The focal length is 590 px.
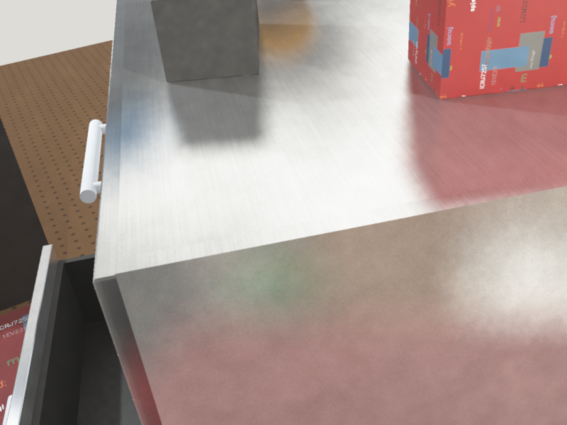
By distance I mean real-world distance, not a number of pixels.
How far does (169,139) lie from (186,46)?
0.258ft

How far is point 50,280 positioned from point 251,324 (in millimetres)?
568

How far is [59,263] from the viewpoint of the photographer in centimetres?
77.8

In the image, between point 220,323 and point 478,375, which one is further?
point 478,375

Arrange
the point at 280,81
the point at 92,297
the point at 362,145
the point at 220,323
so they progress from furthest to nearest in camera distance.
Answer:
the point at 92,297, the point at 280,81, the point at 362,145, the point at 220,323

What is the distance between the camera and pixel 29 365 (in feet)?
1.966

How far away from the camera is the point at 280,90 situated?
1.093 feet

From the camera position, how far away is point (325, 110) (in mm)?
307

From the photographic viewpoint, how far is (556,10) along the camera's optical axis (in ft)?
0.936

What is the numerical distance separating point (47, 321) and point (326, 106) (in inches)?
20.06

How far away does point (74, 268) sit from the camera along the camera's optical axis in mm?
786

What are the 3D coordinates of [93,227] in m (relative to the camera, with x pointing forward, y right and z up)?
(2.586, -0.827, -0.063)

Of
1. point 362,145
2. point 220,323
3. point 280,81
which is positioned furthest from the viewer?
point 280,81

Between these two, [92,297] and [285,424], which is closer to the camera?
[285,424]

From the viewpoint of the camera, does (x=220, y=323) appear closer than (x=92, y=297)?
Yes

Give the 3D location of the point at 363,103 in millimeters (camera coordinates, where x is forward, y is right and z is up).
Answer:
(310, 42, 57)

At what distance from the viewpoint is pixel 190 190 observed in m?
0.252

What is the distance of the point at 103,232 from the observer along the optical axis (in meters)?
0.251

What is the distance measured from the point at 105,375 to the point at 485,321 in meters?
0.607

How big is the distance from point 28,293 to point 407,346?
7.183 feet

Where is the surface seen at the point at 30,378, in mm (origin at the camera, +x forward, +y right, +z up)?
(595, -253, -166)

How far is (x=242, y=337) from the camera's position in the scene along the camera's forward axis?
238mm

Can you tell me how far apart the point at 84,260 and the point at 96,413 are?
0.195 m
